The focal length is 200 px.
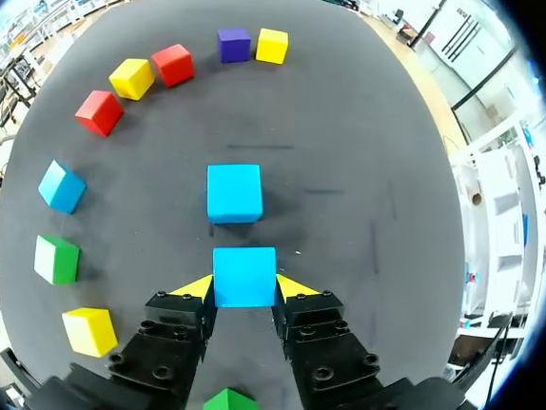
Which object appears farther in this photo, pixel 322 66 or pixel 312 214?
pixel 322 66

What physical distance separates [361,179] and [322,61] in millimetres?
164

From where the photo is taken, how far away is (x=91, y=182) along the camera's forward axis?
11.5 cm

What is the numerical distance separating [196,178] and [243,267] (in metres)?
0.077

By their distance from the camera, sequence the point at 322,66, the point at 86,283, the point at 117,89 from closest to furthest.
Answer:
1. the point at 86,283
2. the point at 117,89
3. the point at 322,66

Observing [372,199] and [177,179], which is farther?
[372,199]

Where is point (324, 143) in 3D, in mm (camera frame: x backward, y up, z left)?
(-167, 54, -46)

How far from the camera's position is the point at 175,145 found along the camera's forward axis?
13.9 cm

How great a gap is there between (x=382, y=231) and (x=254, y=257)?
0.125m

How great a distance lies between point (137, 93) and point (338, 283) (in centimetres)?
23.9

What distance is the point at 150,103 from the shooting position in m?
0.142

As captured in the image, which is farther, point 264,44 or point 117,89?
point 264,44

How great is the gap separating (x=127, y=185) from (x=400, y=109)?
0.327 m

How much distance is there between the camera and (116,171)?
123 mm

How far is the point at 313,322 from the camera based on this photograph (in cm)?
6.6

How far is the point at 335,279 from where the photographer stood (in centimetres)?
14.1

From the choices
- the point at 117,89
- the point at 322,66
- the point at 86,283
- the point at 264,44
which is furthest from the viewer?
the point at 322,66

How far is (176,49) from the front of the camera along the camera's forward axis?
12.9 cm

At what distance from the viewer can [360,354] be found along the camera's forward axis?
48mm

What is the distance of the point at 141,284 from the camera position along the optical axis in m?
0.110

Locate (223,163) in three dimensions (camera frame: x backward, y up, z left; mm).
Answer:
(-143, 31, 37)

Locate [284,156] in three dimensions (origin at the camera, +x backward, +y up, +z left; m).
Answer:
(-0.155, 0.038, -0.010)

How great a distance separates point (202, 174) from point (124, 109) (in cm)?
11.1
